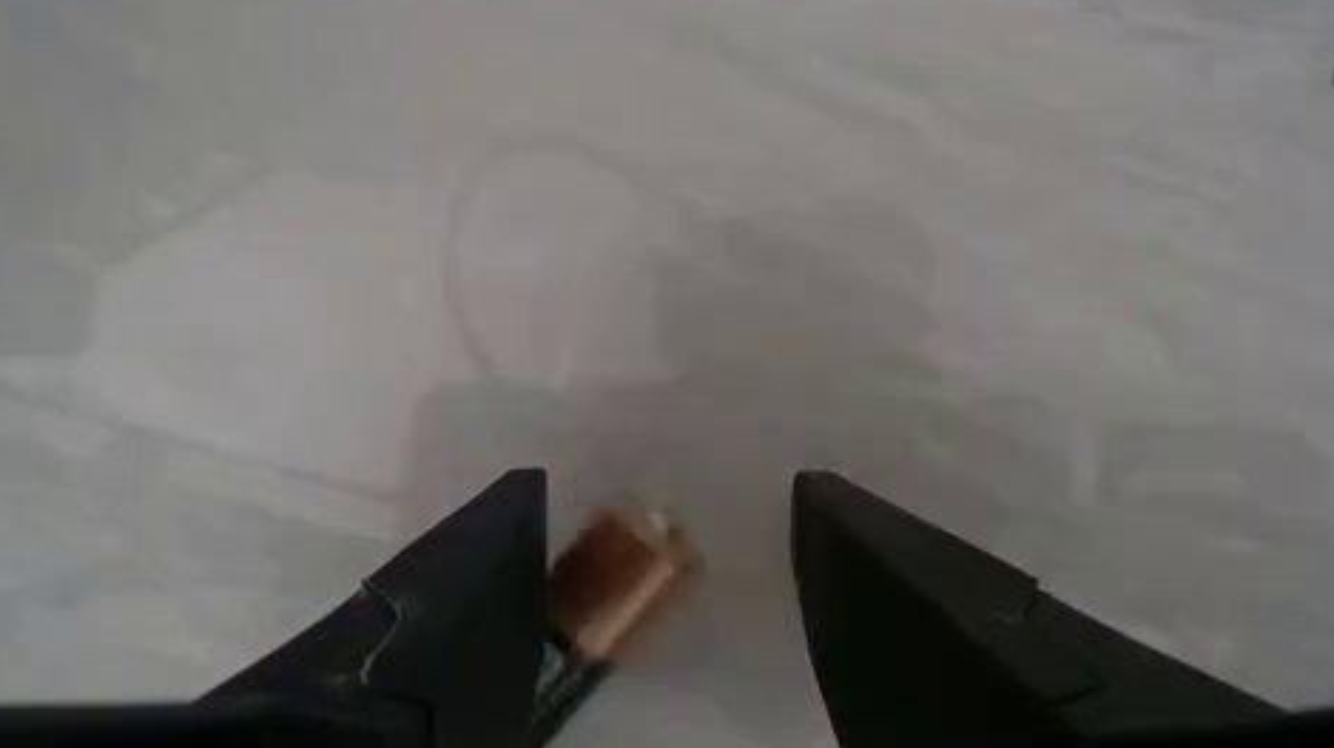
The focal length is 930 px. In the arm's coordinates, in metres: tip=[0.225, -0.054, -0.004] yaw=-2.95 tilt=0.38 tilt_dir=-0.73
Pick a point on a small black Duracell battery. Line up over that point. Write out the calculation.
Small black Duracell battery: pixel (624, 567)
Going straight down, the gripper lands at: (684, 483)
Offset right in the image ≈ -0.006 m
Offset up in the image ≈ -0.009 m
Image right, in the arm's axes = (cos(yaw), sin(yaw)) = (cos(-2.95), sin(-2.95)) = (-0.982, -0.190)
Image up, in the arm's axes = (-sin(yaw), cos(yaw)) = (0.190, -0.982)
Move = offset right * image right + offset up * image up = -0.006 * (-0.982, -0.190) + (-0.009) * (0.190, -0.982) = (0.004, 0.010) m
Goal = tip + move = (0.225, -0.054) + (0.004, 0.010) = (0.229, -0.044) m
Length of the move = sqrt(0.004^2 + 0.010^2) = 0.011 m
Lined up to begin with (within 0.02 m)? 0.011 < 0.02, so yes
